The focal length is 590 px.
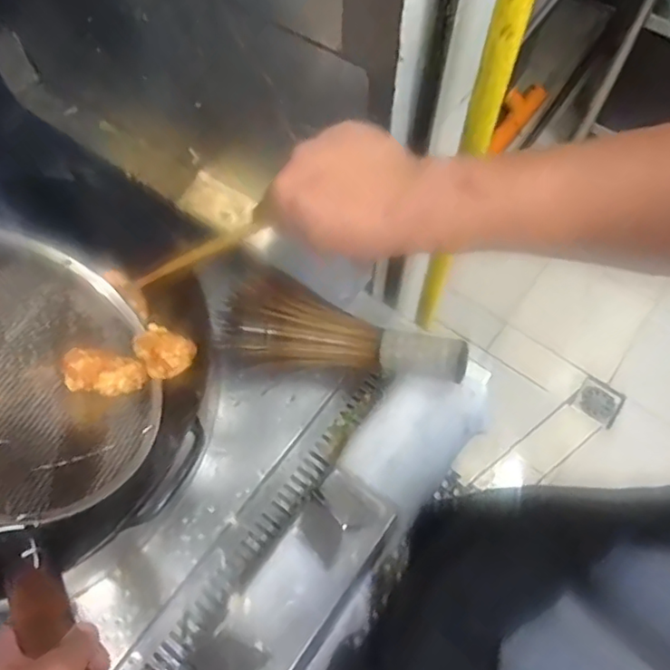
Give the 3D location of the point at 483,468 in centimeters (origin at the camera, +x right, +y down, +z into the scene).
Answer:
(37.1, 33.2, 147.4)

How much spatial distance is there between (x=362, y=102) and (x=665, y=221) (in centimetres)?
27.5

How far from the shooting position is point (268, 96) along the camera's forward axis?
1.838 feet

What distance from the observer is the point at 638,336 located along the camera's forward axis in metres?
1.59

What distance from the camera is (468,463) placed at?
147.3cm

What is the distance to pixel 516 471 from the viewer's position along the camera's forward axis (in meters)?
1.48

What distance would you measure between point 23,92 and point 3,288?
41.2cm

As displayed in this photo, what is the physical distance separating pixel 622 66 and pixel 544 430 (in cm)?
98.9

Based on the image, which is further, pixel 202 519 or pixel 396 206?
pixel 202 519

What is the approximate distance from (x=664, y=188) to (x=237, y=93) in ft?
1.37

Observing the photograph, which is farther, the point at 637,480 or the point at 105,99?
the point at 637,480

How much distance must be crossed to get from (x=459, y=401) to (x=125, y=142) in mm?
572

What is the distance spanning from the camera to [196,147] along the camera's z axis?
29.27 inches

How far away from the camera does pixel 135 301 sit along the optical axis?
63.9cm

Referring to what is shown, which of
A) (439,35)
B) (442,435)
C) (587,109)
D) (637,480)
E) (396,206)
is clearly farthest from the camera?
(587,109)

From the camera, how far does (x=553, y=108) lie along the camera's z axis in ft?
5.95

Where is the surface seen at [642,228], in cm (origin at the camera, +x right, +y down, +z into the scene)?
(16.7, -5.8, 32.3)

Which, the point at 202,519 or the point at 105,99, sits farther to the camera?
the point at 105,99

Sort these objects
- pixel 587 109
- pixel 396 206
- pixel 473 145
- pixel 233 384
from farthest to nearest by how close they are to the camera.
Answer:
1. pixel 587 109
2. pixel 233 384
3. pixel 473 145
4. pixel 396 206

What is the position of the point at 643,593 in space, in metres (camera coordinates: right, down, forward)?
(0.130, 0.109, 0.250)

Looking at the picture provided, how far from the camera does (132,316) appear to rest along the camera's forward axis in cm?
63.5

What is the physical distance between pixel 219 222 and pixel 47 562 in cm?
43.9

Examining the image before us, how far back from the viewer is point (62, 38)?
0.71 metres
